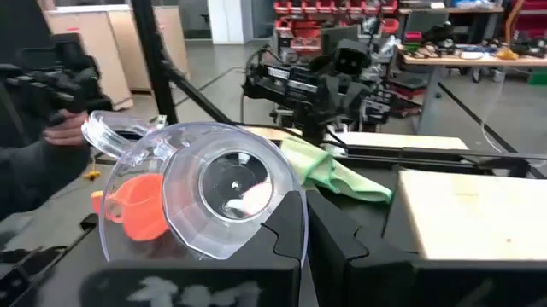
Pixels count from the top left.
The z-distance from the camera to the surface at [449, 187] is 1.1 ft.
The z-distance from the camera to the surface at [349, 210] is 1.7 ft.
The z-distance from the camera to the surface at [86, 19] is 9.6 ft.
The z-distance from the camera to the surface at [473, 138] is 8.6 ft.
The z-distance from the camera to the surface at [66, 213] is 6.2 ft.
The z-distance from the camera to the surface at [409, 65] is 7.1 ft.
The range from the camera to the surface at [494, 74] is 14.3 ft.
